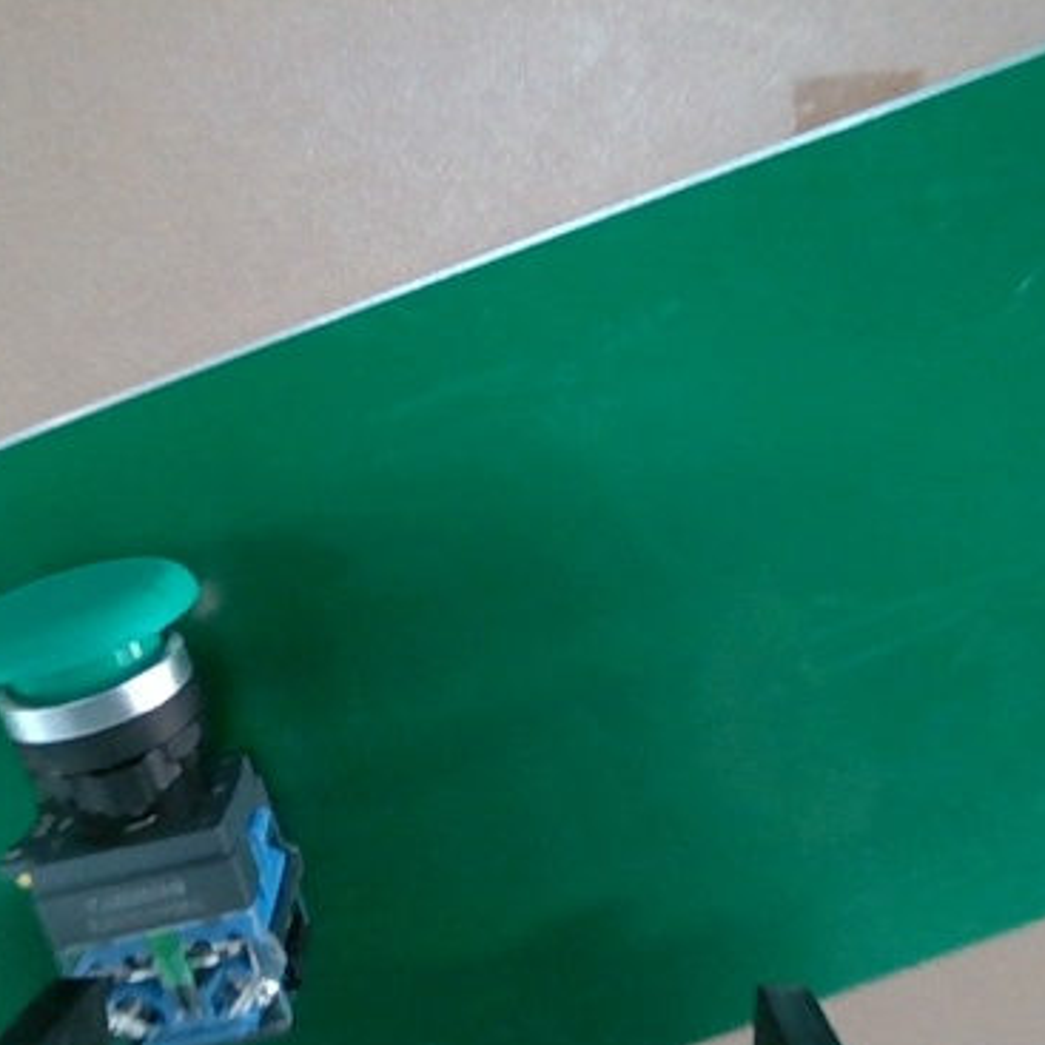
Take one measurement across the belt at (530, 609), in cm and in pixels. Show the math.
True size: about 14.7 cm
Edges: (413, 295), (690, 1039)
Size in pixels = sqrt((690 - 413)^2 + (1039 - 295)^2) = 794 px
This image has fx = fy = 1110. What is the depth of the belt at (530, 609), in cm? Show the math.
Distance = focal length * true size / size in pixels = 1110 * 14.7 / 794 = 20.6 cm
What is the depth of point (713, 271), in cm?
18.0
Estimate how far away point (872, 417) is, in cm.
18.7
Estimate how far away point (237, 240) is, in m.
0.24
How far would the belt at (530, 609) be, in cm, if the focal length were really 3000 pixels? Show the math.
Distance = focal length * true size / size in pixels = 3000 * 14.7 / 794 = 55.5 cm
